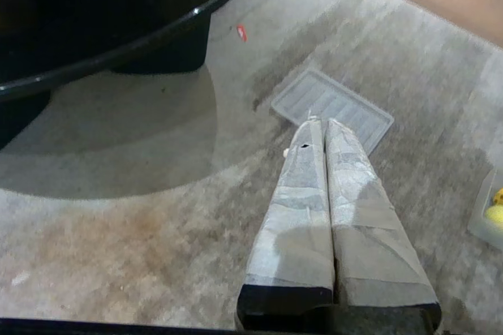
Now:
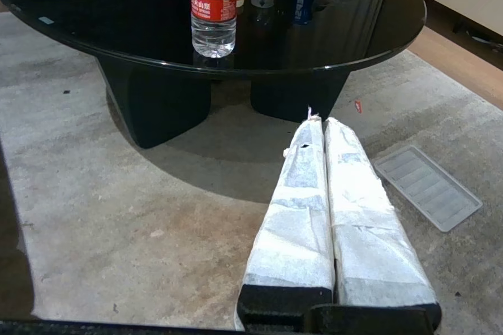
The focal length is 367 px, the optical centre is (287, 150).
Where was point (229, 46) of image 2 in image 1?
out of view
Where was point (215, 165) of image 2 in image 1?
[77, 162]
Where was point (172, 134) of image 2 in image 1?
[7, 137]
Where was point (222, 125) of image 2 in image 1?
[75, 104]
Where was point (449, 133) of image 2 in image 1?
[349, 40]
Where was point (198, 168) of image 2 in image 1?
[56, 173]
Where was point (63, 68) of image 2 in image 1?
out of view
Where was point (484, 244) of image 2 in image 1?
[400, 165]
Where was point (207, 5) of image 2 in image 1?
out of view
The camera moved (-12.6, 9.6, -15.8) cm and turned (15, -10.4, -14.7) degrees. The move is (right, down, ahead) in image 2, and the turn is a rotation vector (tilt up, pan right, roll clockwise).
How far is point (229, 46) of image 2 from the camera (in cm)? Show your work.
In image 1: out of view, so can't triangulate
Depth by eye ~ 55.4 cm
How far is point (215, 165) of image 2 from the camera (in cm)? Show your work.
In image 1: (77, 162)
Lens distortion: small
With the camera's turn undone = (77, 162) rotated by (-15, 10.4, 14.7) degrees = (145, 212)
Disparity in x = 145 - 215 = -70 px
Pixels from centre = 145 - 287 = -142 px
Depth = (focal length * move right - pixels from centre * move ahead) / disparity = (367 * (-12.6) - (-142) * (-15.8)) / (-70) = (-4624.2 - 2243.6) / (-70) = -6867.8 / (-70) = 98.1 cm
